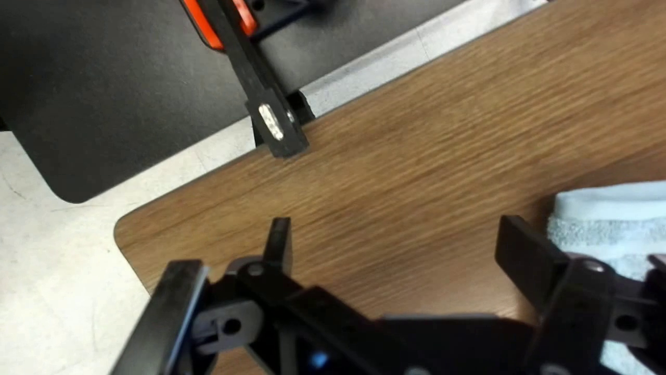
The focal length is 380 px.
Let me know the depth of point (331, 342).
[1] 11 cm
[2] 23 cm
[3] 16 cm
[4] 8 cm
4
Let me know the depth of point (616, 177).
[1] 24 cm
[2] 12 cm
1
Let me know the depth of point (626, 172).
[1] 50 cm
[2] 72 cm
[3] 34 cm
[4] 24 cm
4
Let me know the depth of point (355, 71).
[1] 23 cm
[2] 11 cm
1
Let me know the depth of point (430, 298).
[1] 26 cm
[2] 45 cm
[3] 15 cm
1
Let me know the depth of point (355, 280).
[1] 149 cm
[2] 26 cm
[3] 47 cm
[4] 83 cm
2
